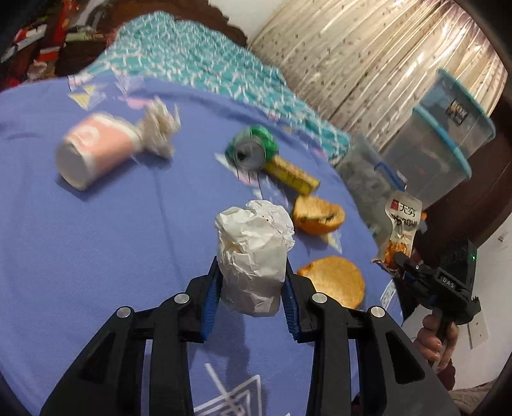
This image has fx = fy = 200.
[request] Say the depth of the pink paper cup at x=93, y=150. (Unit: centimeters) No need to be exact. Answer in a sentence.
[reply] The pink paper cup at x=93, y=150 has a depth from the camera of 13 cm.
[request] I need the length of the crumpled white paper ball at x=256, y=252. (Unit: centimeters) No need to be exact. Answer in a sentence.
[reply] The estimate for the length of the crumpled white paper ball at x=256, y=252 is 6 cm.
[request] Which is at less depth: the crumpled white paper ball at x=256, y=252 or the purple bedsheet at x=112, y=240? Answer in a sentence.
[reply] For the crumpled white paper ball at x=256, y=252 versus the purple bedsheet at x=112, y=240, closer to the camera is the crumpled white paper ball.
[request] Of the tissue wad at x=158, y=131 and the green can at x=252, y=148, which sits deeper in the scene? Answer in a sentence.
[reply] Comparing how far the tissue wad at x=158, y=131 and the green can at x=252, y=148 are from the camera, the farther is the green can.
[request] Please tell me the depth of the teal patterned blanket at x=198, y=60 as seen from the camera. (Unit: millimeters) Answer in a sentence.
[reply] Along the camera's viewing axis, the teal patterned blanket at x=198, y=60 is 877 mm out.
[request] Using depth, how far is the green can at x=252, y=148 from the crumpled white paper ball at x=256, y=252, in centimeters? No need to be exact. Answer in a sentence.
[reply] In the real scene, the green can at x=252, y=148 and the crumpled white paper ball at x=256, y=252 are separated by 26 cm, point to point.
